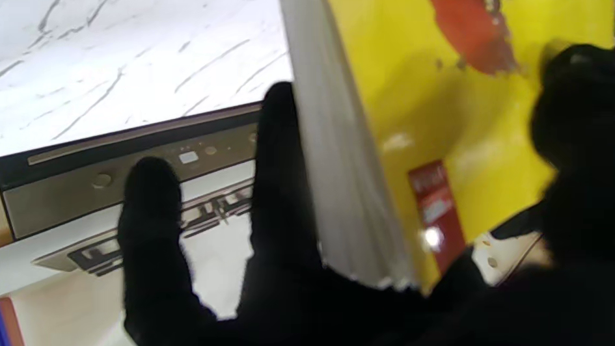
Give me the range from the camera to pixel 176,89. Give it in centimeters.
about 36.2 centimeters
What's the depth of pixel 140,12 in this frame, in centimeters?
about 26.8 centimeters
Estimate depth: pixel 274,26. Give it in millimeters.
about 363 millimeters
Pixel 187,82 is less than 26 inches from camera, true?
yep
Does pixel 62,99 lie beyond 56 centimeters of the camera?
nope
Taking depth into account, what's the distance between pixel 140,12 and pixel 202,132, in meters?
about 0.203 meters
